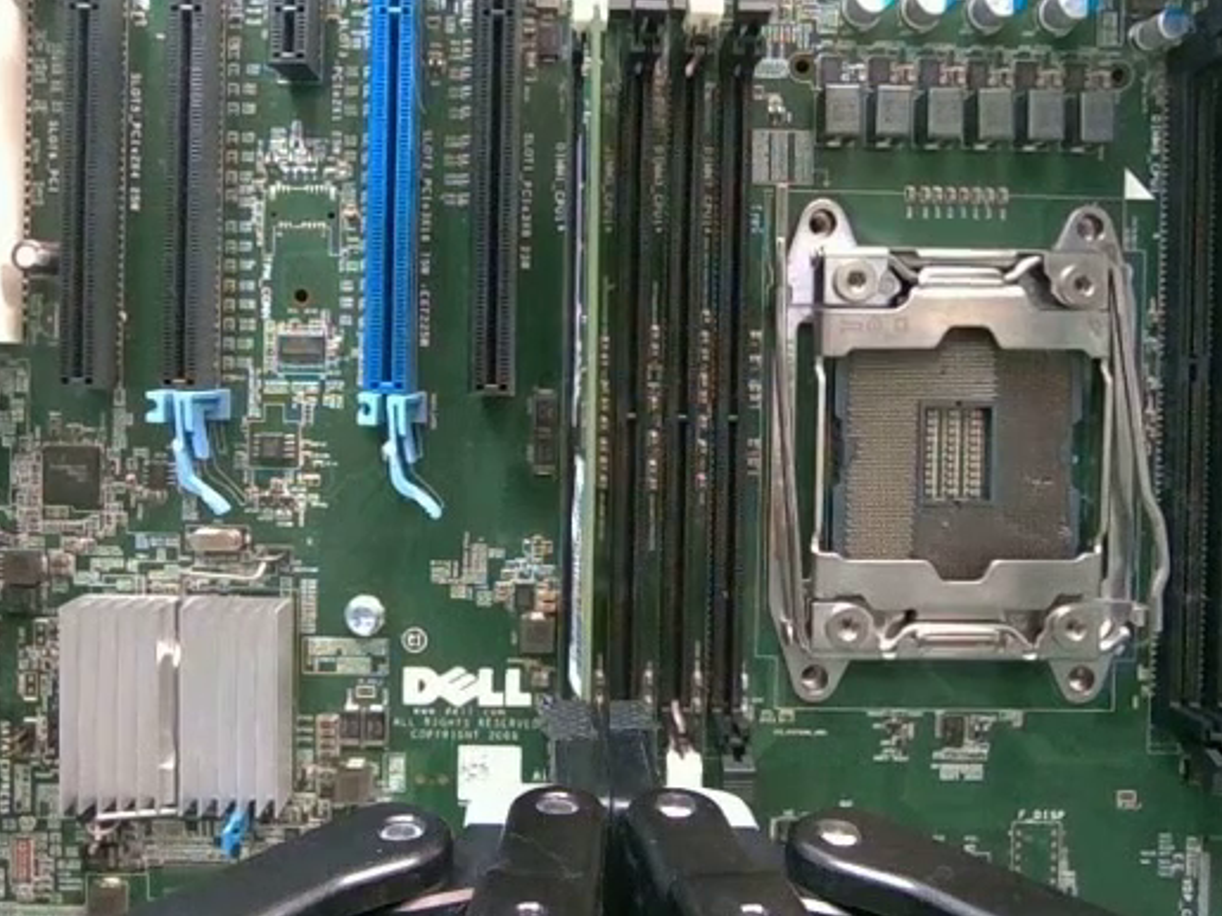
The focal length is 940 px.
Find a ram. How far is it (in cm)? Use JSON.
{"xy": [582, 345], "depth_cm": 18.5}
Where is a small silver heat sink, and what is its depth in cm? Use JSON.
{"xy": [174, 703], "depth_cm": 18.4}
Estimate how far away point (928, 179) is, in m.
0.193
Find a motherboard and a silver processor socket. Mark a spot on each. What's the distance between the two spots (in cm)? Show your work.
Motherboard: at (304, 250), depth ≈ 19.2 cm
Silver processor socket: at (955, 444), depth ≈ 19.1 cm
Gap in the image plane ≈ 13.9 cm
Depth gap = 19.2 − 19.1 = 0.1 cm
Straight-line distance = √(gap in the image plane² + depth gap²) = √(13.9² + 0.1²) = 13.9 cm
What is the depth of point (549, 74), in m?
0.192
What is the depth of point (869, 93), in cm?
19.0
